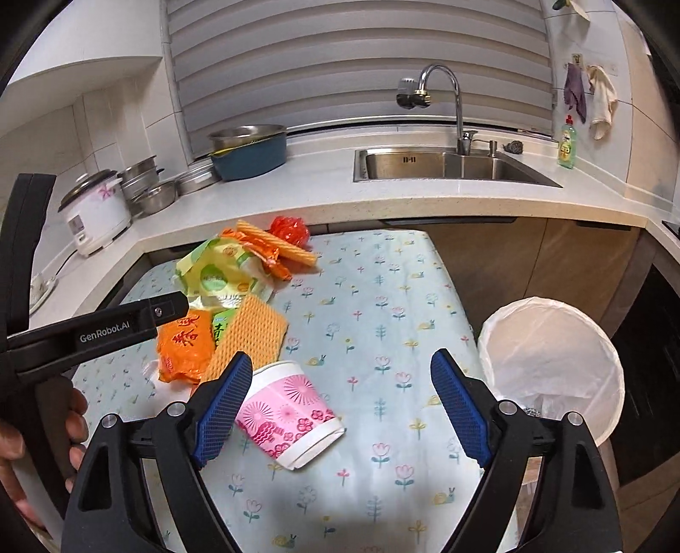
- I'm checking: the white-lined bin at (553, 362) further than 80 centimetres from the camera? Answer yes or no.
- No
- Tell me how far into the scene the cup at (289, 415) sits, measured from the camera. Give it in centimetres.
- 19.7 centimetres
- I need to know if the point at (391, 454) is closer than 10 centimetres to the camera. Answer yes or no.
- No
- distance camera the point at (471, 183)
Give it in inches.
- 19.3 inches
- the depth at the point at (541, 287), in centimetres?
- 57.8 centimetres
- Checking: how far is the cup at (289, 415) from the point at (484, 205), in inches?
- 19.0 inches
